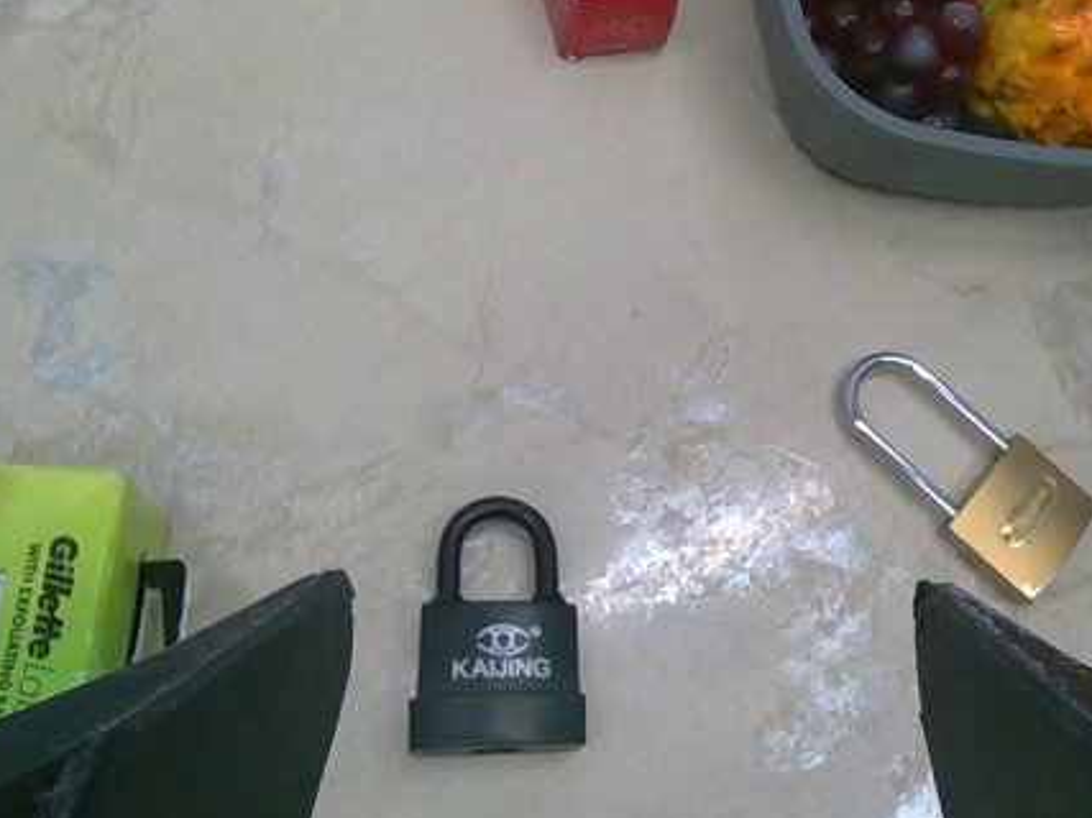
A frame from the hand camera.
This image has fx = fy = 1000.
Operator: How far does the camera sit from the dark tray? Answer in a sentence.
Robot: The camera is separated from the dark tray by 41.5 centimetres.
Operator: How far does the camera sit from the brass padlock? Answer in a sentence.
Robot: The camera is separated from the brass padlock by 40.2 centimetres.
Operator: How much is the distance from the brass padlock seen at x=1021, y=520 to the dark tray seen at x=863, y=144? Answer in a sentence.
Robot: Measured point to point, the brass padlock seen at x=1021, y=520 and the dark tray seen at x=863, y=144 are 16.8 centimetres apart.
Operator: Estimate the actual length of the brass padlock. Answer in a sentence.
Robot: Taking its longest dimension, the brass padlock measures about 11.4 centimetres.
